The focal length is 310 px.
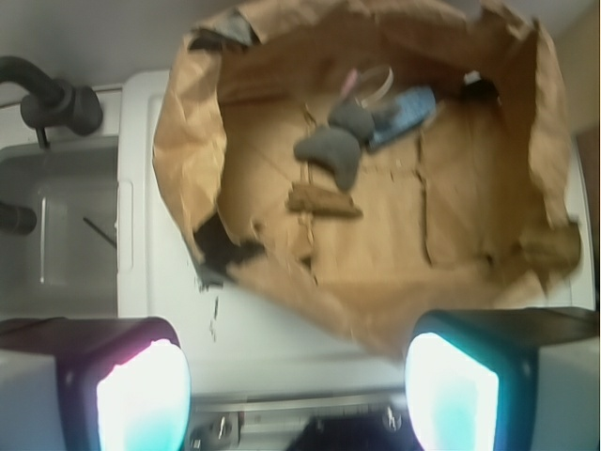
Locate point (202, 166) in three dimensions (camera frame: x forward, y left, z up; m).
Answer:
(0.166, 0.045, 0.034)

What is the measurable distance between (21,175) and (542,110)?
530 mm

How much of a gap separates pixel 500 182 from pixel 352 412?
22.3cm

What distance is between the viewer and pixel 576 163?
26.9 cm

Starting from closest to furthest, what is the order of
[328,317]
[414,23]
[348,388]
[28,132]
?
1. [328,317]
2. [414,23]
3. [348,388]
4. [28,132]

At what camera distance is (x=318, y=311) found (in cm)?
14.5

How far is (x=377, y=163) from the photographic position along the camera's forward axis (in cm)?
27.0

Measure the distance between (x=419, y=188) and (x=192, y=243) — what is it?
20.0cm

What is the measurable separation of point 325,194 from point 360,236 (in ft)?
0.159

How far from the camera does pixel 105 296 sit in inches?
14.96

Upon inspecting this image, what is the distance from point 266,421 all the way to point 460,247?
221mm

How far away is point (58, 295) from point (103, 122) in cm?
23.0

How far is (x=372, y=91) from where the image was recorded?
0.815 feet

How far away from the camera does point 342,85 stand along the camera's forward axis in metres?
0.265

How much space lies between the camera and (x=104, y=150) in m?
0.334

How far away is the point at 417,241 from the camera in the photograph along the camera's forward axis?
26.2 cm

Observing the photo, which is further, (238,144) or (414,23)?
(238,144)

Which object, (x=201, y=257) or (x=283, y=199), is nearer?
(x=201, y=257)

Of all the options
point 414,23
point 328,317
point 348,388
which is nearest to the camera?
point 328,317

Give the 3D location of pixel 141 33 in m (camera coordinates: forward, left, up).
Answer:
(0.258, 0.127, 0.173)

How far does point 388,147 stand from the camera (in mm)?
270

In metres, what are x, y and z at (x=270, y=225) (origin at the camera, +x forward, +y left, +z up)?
(0.271, 0.013, 0.004)

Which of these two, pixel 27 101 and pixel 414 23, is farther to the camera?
pixel 27 101
